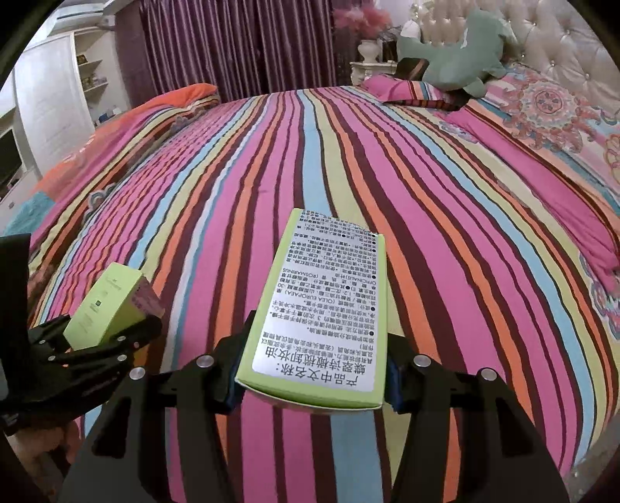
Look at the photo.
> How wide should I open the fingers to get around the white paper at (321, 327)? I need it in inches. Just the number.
1.7
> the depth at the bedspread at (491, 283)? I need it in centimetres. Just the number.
19.6
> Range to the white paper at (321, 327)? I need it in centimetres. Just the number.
8.3
